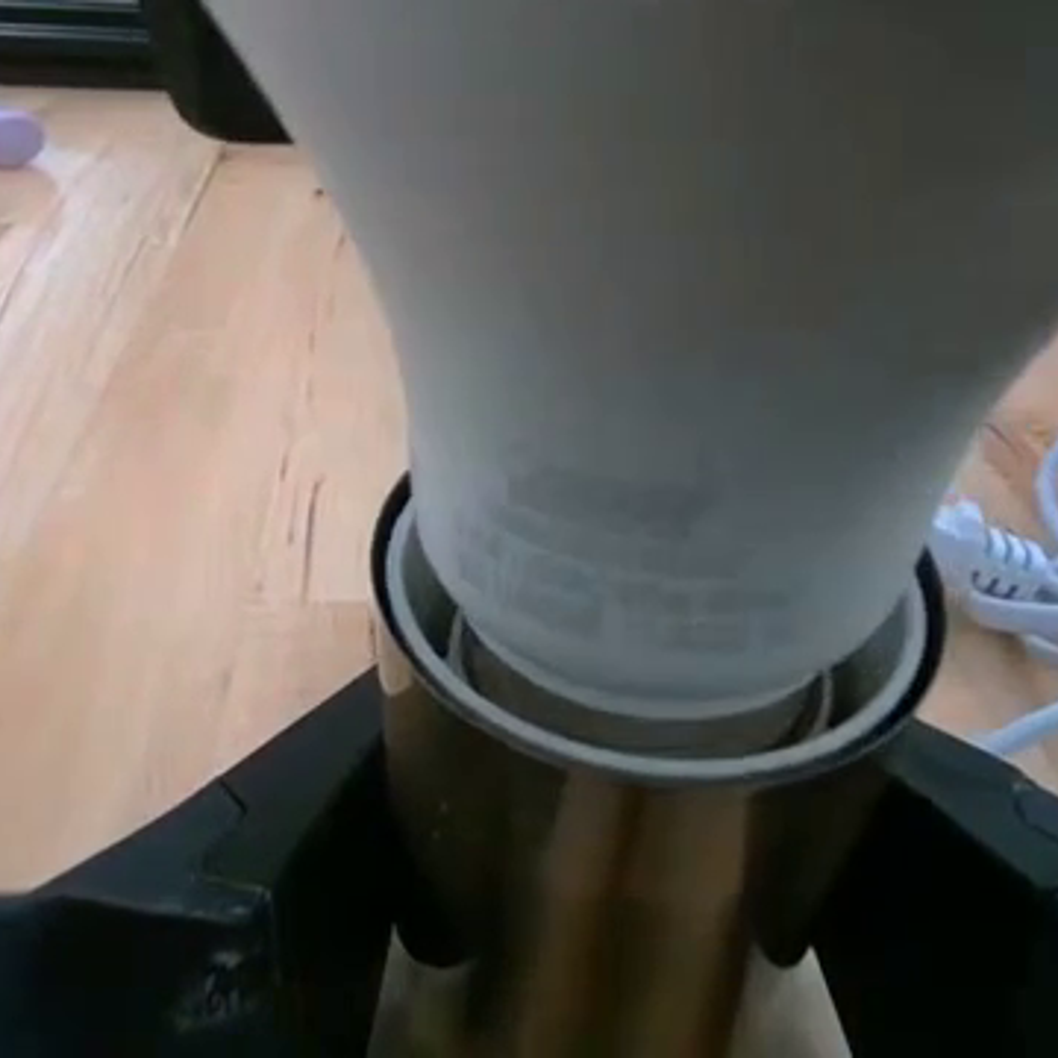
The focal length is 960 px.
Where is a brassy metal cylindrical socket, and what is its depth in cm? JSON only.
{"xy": [621, 862], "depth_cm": 6.8}
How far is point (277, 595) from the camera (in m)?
0.18
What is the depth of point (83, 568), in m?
0.18
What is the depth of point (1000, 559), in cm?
17.3
